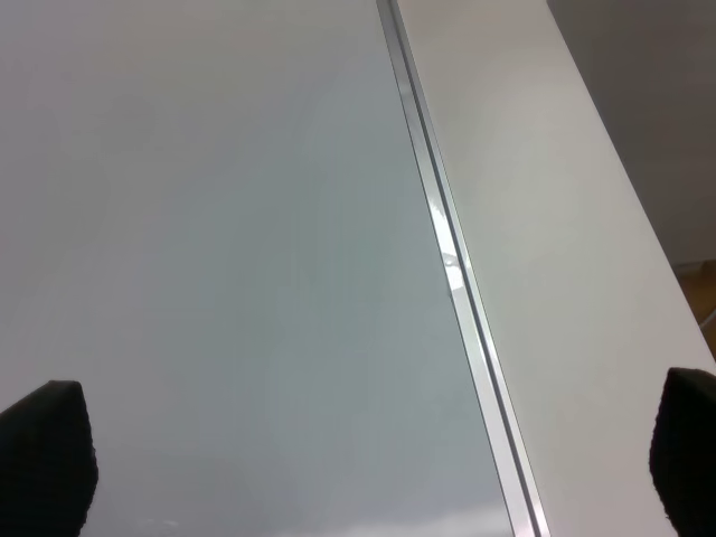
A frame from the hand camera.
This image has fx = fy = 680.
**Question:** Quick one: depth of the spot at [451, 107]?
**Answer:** 54.7 cm

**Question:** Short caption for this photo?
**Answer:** Pale smooth surface with a shiny metallic strip

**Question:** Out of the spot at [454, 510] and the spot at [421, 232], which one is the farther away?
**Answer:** the spot at [421, 232]

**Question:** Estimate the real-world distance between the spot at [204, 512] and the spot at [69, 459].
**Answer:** 26.9 cm

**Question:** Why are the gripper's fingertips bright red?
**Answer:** They're black, not red.

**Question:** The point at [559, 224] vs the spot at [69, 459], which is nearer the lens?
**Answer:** the spot at [69, 459]

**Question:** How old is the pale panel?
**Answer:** I can't tell its age from the photo.

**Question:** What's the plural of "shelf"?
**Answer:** Shelves

